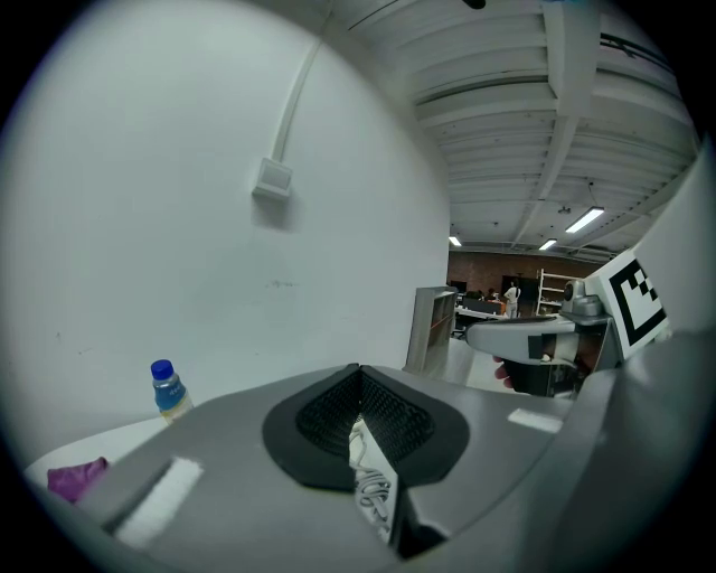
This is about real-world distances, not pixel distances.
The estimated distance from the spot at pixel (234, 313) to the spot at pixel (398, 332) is 37in.
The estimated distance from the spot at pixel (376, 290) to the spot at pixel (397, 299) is 10in.
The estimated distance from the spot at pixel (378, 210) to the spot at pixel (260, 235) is 22in.
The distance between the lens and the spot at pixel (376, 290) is 32in.
